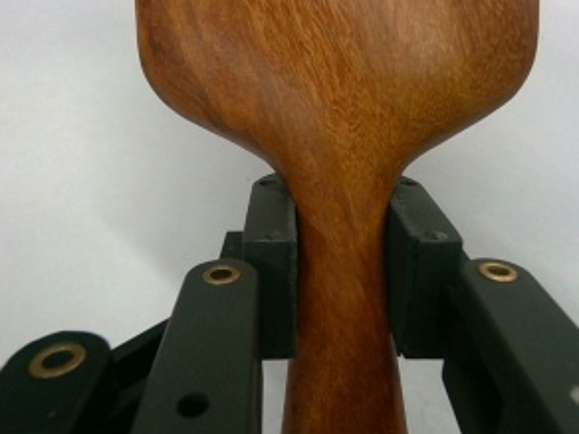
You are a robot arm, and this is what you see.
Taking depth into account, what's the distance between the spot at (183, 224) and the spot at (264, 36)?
4.1 inches

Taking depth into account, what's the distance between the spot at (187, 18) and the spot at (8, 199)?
5.4 inches

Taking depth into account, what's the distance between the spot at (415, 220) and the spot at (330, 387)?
1.4 inches

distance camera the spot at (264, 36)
2.9 inches

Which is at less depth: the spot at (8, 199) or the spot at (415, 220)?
the spot at (415, 220)

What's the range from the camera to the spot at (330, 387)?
3.2 inches

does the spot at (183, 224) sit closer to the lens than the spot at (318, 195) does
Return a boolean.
false

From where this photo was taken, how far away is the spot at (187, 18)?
2.9 inches

